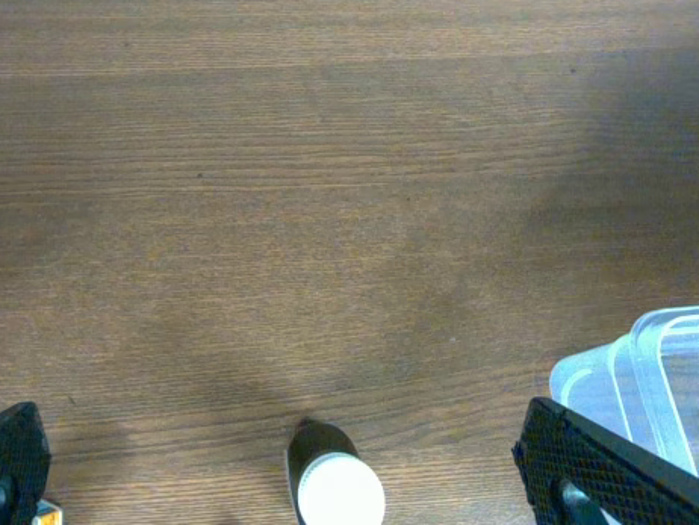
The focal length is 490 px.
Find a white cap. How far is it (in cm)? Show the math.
Location: (341, 489)
Edge pixels: (298, 488), (382, 488)
Apparent span = 382 - 298 = 84 px
Actual span ≈ 3.0 cm
Distance = focal length · actual span / apparent span = 490 · 3.0 / 84 = 17.5 cm
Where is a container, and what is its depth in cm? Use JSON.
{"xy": [667, 413], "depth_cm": 20.4}
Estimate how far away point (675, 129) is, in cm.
36.3
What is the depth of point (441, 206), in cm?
33.7
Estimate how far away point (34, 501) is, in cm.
9.2
